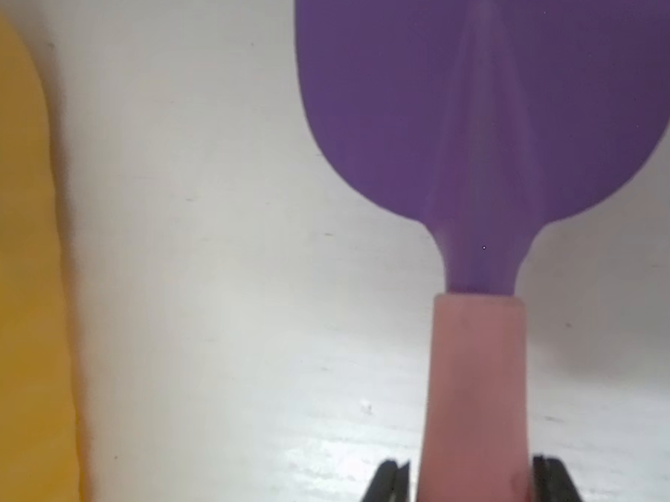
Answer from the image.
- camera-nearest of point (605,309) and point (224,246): point (605,309)
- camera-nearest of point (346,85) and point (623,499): point (346,85)
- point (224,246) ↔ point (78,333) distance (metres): 0.053
